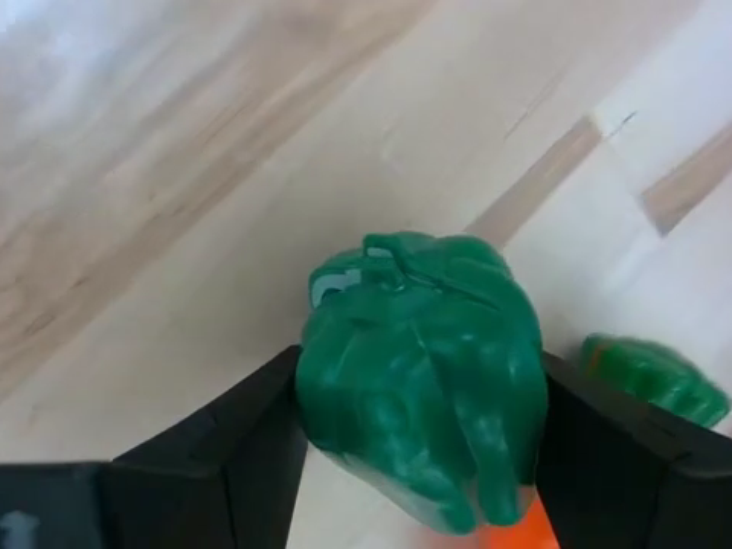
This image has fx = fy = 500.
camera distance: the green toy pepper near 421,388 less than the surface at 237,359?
Yes.

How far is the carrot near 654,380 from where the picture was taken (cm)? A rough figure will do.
11

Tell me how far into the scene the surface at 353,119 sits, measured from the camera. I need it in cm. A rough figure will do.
11

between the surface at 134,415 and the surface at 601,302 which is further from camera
surface at 601,302

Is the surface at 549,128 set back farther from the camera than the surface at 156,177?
Yes.

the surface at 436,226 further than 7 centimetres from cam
Yes.

